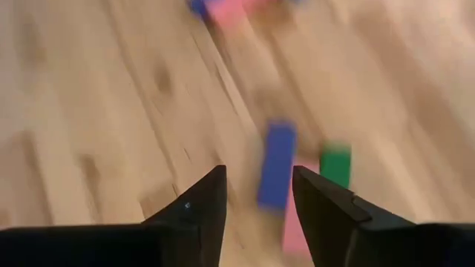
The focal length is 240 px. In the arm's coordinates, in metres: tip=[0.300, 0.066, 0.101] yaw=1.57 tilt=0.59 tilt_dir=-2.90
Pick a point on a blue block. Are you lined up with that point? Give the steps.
Blue block: at (276, 165)
Where the gripper would land: (274, 179)
Gap right in the picture ≈ 0.002 m
Gap up in the picture ≈ 0.012 m
Picture right, in the arm's axes = (cos(yaw), sin(yaw)) = (cos(1.57), sin(1.57)) = (0.001, 1.000)
Picture up, in the arm's axes = (-sin(yaw), cos(yaw)) = (-1.000, 0.001)
Move = gap right × picture right + gap up × picture up = 0.002 × (0.001, 1.000) + 0.012 × (-1.000, 0.001) = (-0.012, 0.002) m
Goal = tip + move = (0.300, 0.066) + (-0.012, 0.002) = (0.288, 0.068) m
Length of the move = √((-0.012)² + 0.002²) = 0.012 m
Lined up (within 0.02 m)? 0.012 < 0.02, so yes
